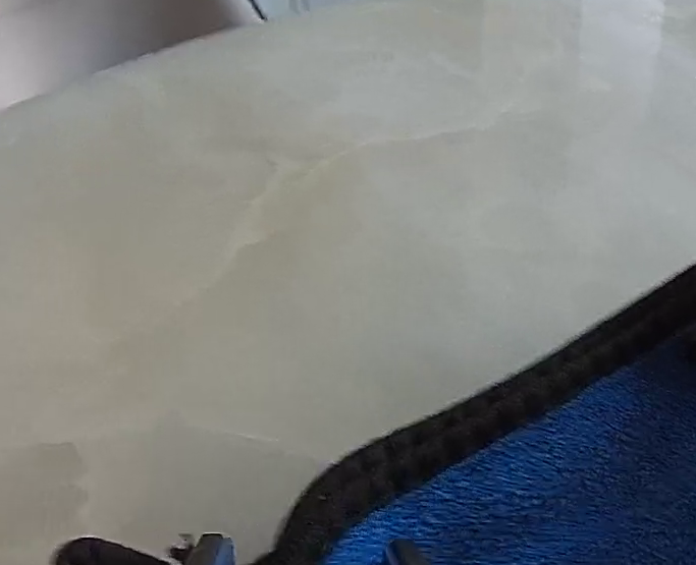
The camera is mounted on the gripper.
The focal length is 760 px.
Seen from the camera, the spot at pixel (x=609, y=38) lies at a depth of 40.3 cm.
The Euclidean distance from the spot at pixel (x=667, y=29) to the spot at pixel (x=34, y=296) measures 38.0 cm.
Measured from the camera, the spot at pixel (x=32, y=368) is 23.2 cm away.
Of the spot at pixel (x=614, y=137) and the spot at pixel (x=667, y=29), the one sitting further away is the spot at pixel (x=667, y=29).
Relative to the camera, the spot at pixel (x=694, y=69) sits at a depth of 37.8 cm.
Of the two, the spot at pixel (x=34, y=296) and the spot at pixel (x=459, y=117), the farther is the spot at pixel (x=459, y=117).
